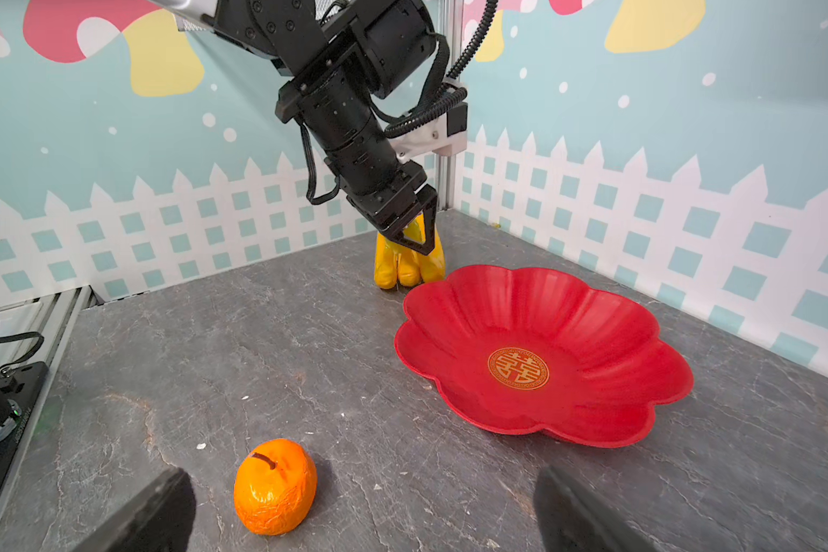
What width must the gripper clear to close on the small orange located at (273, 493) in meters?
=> 0.057
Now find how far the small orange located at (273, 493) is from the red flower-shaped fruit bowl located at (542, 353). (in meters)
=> 0.304
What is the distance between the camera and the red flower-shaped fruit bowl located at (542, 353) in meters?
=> 0.396
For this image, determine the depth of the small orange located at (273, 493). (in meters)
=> 0.250
